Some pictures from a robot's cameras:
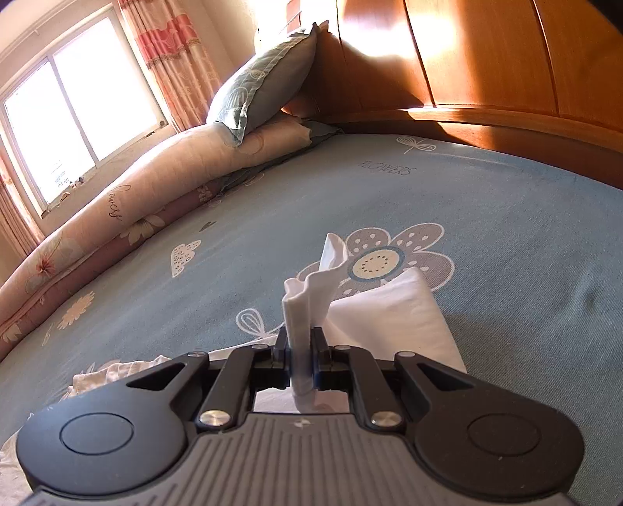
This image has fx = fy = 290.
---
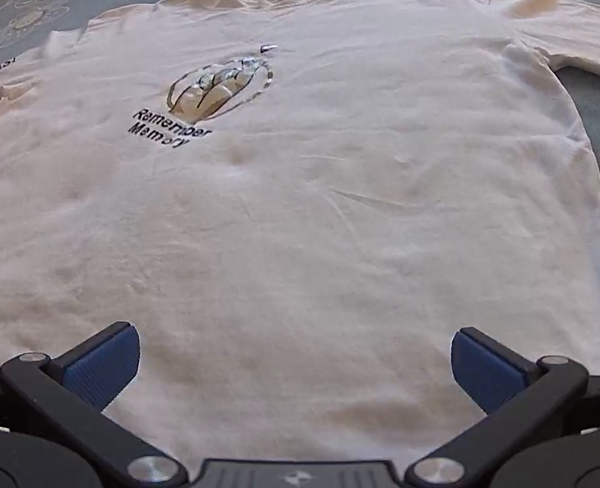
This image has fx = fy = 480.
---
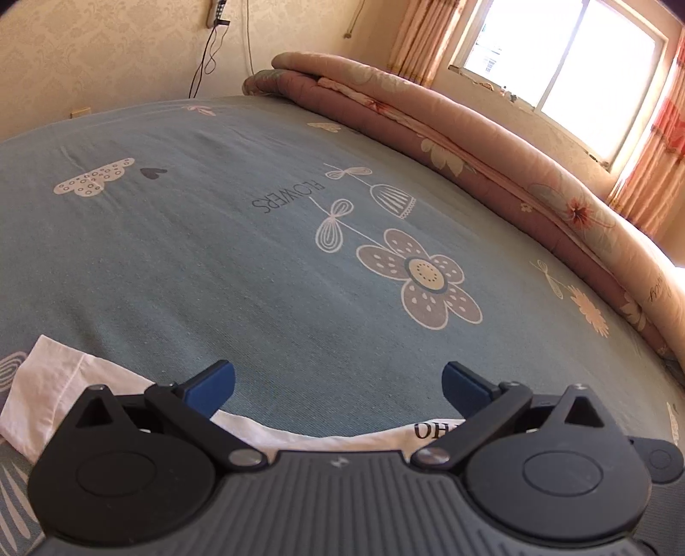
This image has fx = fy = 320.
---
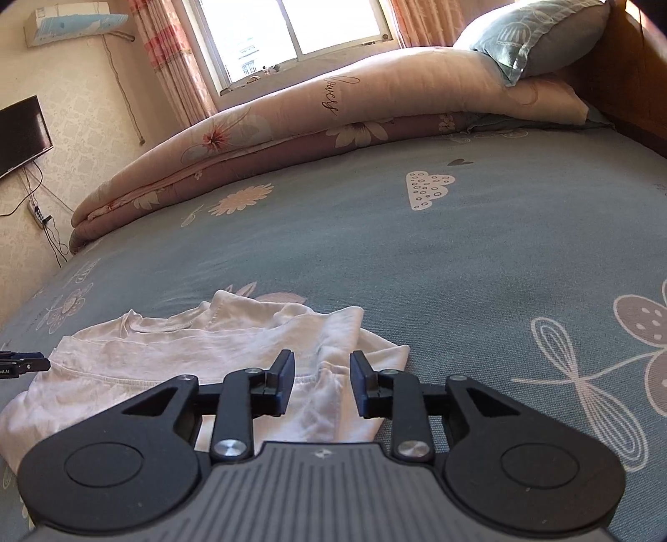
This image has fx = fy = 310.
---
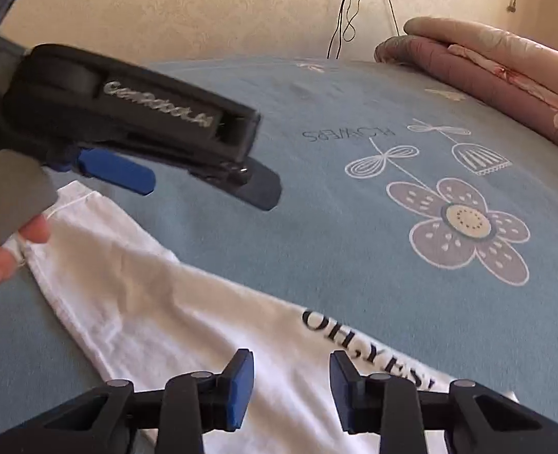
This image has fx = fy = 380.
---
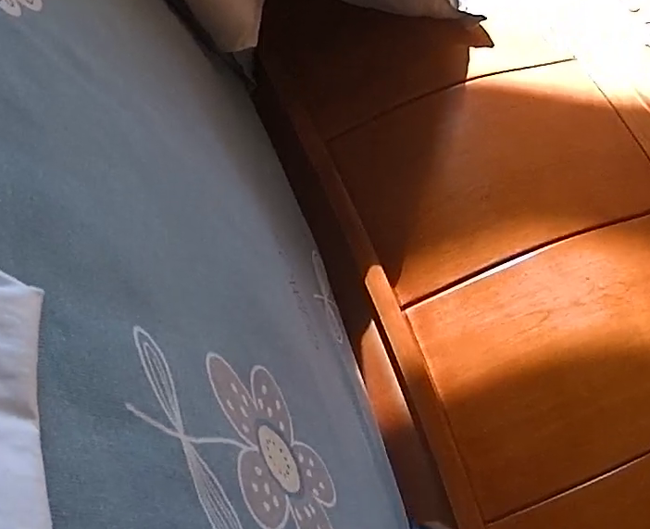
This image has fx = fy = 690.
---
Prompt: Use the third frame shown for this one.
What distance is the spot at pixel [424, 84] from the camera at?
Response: Relative to the camera, the spot at pixel [424, 84] sits at a depth of 187 centimetres.

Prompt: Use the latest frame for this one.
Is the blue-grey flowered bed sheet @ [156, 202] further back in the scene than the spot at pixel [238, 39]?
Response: nope

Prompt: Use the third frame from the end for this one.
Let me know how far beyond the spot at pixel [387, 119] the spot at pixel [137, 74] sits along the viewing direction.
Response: The range offset of the spot at pixel [137, 74] beyond the spot at pixel [387, 119] is 127 centimetres.

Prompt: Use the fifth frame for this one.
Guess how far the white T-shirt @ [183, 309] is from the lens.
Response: The distance from the camera to the white T-shirt @ [183, 309] is 25 centimetres.

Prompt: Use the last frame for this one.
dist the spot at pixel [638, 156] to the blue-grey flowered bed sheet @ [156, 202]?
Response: The vector from the spot at pixel [638, 156] to the blue-grey flowered bed sheet @ [156, 202] has a length of 67 centimetres.

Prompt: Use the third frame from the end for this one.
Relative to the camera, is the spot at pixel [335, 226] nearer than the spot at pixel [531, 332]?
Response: nope

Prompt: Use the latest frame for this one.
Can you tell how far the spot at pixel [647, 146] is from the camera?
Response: The picture puts the spot at pixel [647, 146] at a depth of 85 centimetres.

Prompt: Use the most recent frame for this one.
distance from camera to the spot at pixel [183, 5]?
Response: Looking through the camera, the spot at pixel [183, 5] is about 80 centimetres away.

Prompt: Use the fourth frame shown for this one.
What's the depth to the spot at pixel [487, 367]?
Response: The spot at pixel [487, 367] is at a depth of 17 centimetres.

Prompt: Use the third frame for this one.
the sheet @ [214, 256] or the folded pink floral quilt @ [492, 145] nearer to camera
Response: Of the sheet @ [214, 256] and the folded pink floral quilt @ [492, 145], the camera is closer to the sheet.

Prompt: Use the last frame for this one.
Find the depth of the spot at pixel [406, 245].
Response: In camera coordinates, the spot at pixel [406, 245] has a depth of 81 centimetres.

